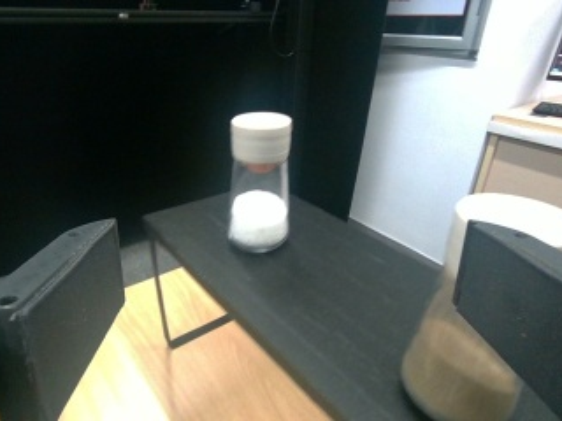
For this image, determine the depth of the brown jar at (x=466, y=351). Give it in cm. I'd estimate 21.9 cm.
Between the point at (x=79, y=151) and the point at (x=417, y=76), what's closest to the camera? That would be the point at (x=79, y=151).
Determine whether the point at (x=14, y=114) is located at a distance greater than 200 cm from the camera. (Y/N) N
Along the optical axis, what's the offset from the point at (x=525, y=342) to the point at (x=192, y=37)? Give it in cm. By about 120.3 cm.
Along the viewing direction, how far away is the point at (x=318, y=363)? Give it in cm. 27.5 cm from the camera.
